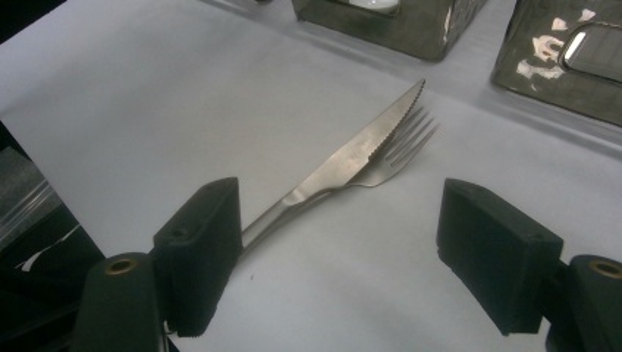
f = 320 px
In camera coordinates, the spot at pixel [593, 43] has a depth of 16.7 cm.
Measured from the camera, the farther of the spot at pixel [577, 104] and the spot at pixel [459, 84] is the spot at pixel [459, 84].
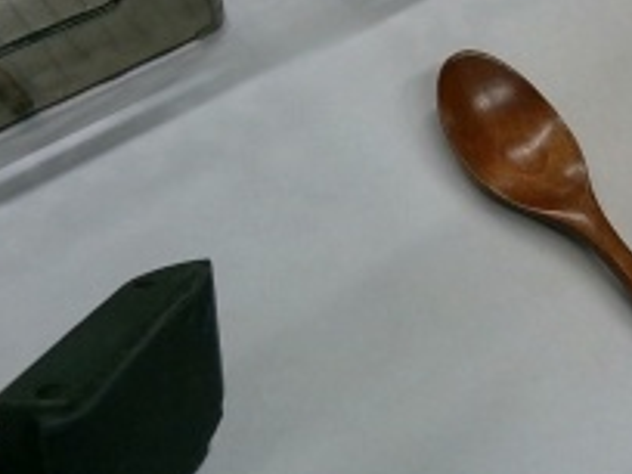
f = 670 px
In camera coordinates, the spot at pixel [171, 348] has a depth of 8.5 cm.
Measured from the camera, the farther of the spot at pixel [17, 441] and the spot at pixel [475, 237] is the spot at pixel [475, 237].
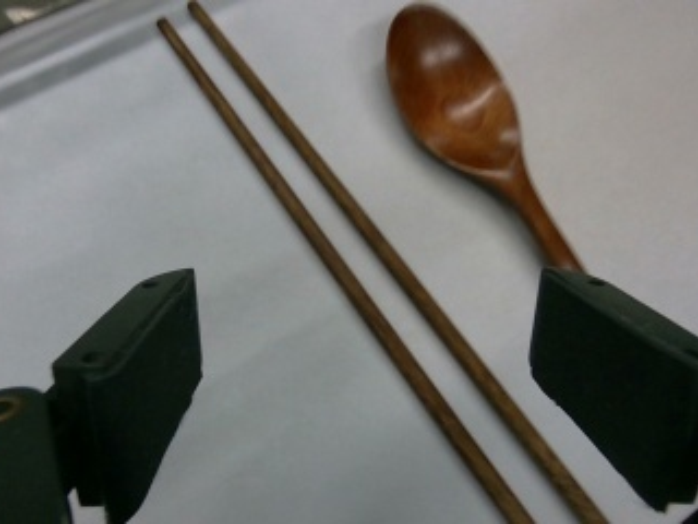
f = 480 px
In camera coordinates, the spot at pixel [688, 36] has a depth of 21.3 cm.
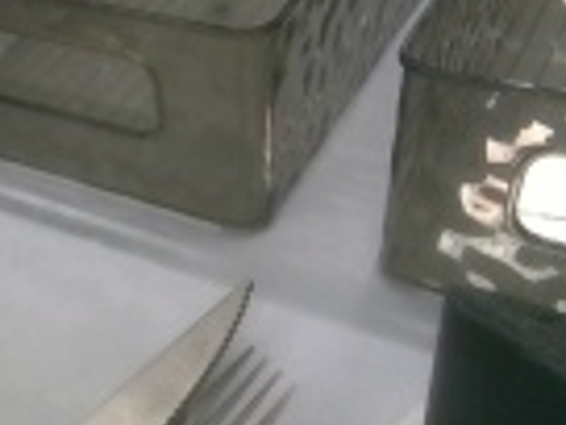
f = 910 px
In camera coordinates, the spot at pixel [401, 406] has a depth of 26.1 cm.
